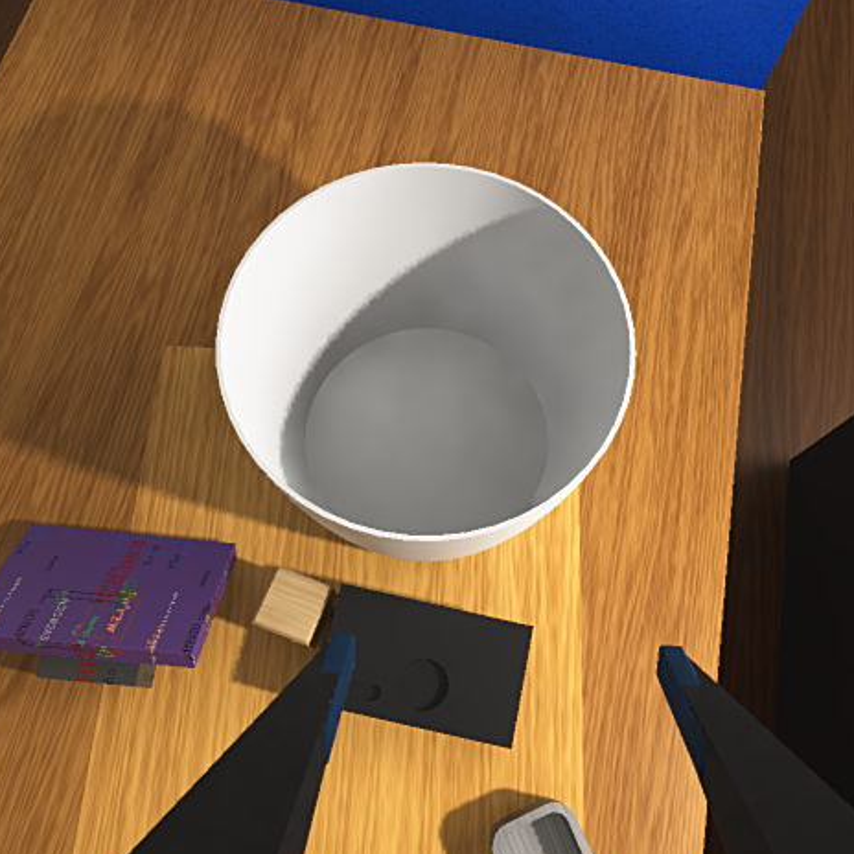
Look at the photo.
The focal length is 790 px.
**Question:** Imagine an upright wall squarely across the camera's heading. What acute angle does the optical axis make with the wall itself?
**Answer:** 20°

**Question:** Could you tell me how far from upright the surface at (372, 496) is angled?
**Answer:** 90°

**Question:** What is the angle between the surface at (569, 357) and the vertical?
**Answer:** 8°

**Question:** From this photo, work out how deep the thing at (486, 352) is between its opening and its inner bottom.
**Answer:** 0.14 m

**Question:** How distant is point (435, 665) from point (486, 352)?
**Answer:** 0.20 m

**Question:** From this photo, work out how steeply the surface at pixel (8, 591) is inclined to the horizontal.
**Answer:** 32°

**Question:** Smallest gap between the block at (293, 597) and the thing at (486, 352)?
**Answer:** 0.03 m

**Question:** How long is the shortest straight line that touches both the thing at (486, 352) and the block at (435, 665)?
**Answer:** 0.02 m

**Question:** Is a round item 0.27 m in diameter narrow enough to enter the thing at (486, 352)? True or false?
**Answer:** False

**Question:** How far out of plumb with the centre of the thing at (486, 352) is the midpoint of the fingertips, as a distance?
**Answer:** 0.16 m

